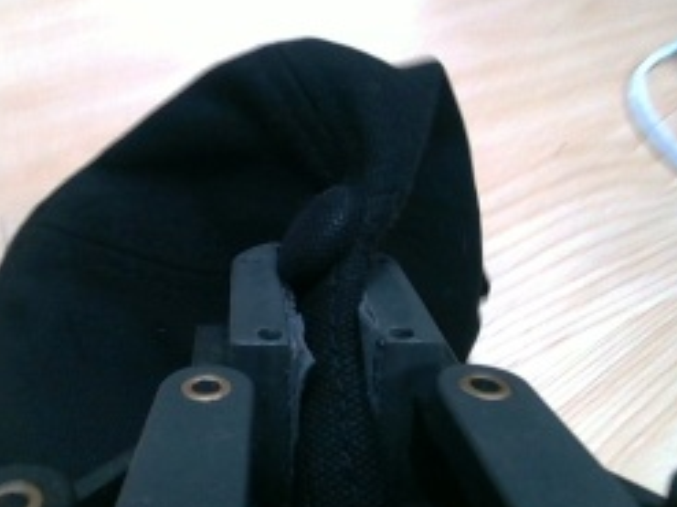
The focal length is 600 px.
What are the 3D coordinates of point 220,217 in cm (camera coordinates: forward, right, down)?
(15.9, -3.2, -1.0)

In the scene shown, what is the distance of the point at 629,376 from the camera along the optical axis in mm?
247

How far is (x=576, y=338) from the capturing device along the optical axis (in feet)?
0.83

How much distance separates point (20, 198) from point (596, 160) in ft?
0.91

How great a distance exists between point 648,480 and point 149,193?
19.6cm

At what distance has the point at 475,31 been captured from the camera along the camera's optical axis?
0.37m

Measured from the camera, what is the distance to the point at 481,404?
73 mm

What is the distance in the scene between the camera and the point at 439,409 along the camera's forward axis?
0.243ft

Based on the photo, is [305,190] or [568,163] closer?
[305,190]

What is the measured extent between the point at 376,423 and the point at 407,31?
1.047 feet

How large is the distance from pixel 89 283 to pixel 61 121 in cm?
15.7

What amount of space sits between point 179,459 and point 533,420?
3.9cm

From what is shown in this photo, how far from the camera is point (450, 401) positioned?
7.3 centimetres

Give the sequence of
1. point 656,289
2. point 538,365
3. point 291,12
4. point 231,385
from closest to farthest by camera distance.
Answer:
point 231,385, point 538,365, point 656,289, point 291,12

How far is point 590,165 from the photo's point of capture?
317mm

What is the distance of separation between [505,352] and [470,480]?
0.608 feet

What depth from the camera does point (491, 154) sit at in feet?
1.02

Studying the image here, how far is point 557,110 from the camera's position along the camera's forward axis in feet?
1.11

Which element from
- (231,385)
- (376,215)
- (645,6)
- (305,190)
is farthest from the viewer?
(645,6)

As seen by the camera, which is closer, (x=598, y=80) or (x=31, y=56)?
(x=31, y=56)

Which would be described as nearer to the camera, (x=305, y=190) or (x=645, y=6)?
(x=305, y=190)

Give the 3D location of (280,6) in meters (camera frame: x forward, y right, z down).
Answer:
(0.358, -0.036, -0.149)

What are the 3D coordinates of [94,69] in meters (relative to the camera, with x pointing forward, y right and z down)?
(0.299, -0.129, -0.098)
